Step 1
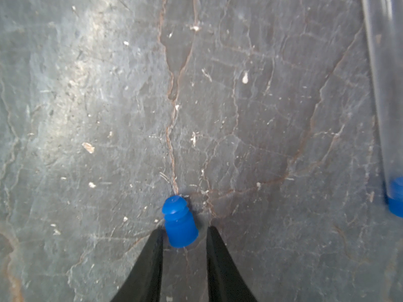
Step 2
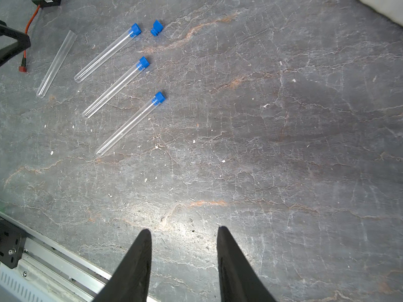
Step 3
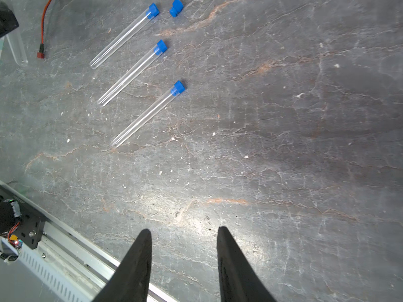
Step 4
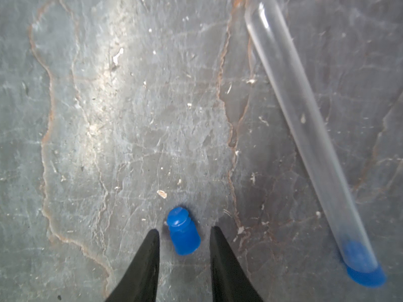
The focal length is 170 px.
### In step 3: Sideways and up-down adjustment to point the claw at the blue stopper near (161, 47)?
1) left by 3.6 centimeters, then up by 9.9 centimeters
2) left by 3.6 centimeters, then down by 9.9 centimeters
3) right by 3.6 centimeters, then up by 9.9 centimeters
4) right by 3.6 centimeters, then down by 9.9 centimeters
1

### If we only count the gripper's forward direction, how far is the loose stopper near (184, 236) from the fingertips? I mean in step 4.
0.5 centimeters

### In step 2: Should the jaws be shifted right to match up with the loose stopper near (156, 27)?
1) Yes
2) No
2

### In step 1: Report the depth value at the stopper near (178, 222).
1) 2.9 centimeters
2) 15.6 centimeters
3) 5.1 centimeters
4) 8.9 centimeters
4

